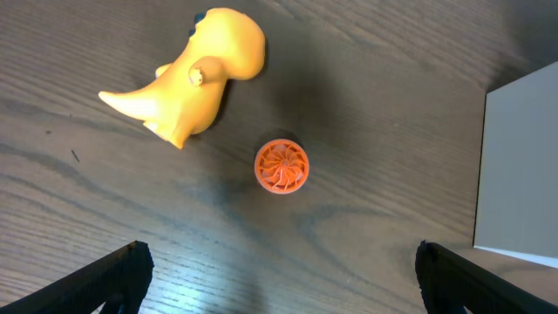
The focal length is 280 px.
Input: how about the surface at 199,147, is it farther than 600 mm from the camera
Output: No
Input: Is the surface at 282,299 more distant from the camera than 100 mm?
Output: Yes
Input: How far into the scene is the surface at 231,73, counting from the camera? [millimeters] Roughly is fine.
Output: It's about 255 mm away.
